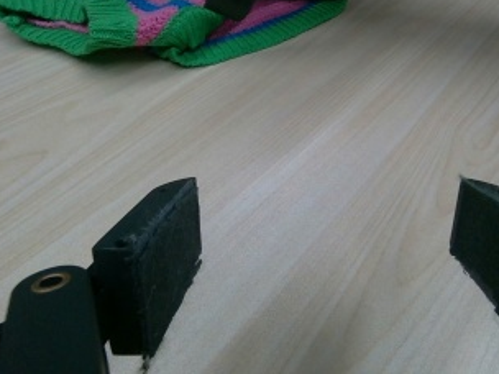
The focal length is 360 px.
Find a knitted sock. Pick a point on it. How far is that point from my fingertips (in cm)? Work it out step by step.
Where the fingertips would meet: pixel (325, 201), depth ≈ 11.4 cm
Knitted sock: pixel (81, 17), depth ≈ 22.5 cm
Forward = object depth − fingertip depth = 22.5 − 11.4 = 11.1 cm
Right of the fingertips ≈ -14.6 cm
Down from the fingertips ≈ -11.0 cm
Total distance = √(forward² + right² + down²) = √(11.1² + (-14.6)² + (-11.0)²) = 21.4 cm
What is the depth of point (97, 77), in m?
0.210
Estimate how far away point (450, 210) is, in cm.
16.8
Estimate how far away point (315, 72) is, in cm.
22.4
